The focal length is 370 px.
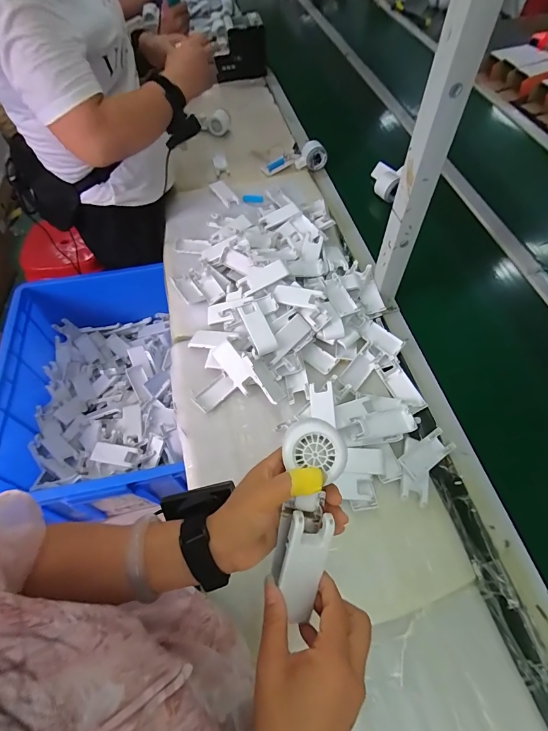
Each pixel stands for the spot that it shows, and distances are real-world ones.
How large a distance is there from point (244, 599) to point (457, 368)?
2.095ft

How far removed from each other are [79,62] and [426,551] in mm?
852

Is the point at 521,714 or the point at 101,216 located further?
the point at 101,216

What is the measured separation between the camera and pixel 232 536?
308 mm

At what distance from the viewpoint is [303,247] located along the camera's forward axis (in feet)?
2.523

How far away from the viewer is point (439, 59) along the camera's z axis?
43.5 centimetres

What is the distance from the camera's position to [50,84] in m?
0.527

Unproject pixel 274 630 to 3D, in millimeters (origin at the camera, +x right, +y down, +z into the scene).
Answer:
(0, 210, 289)

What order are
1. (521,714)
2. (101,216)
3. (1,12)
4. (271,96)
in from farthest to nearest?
1. (271,96)
2. (101,216)
3. (1,12)
4. (521,714)

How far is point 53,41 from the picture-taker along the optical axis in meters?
0.509

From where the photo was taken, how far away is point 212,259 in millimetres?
771

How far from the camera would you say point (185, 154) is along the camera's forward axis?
1055 millimetres

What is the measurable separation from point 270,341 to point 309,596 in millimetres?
399

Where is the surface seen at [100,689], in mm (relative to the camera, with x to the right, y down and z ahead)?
(-99, 185, 208)

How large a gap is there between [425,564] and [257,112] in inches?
50.22

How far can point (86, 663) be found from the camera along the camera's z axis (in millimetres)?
214

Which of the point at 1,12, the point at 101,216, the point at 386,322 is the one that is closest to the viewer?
the point at 1,12

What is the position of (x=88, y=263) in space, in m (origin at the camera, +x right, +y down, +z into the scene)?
(-0.611, -0.335, 1.200)

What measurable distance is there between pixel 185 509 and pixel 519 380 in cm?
74.8

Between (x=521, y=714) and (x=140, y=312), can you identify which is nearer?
(x=521, y=714)

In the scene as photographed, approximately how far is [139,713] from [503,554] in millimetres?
496

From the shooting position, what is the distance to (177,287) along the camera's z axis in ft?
2.422
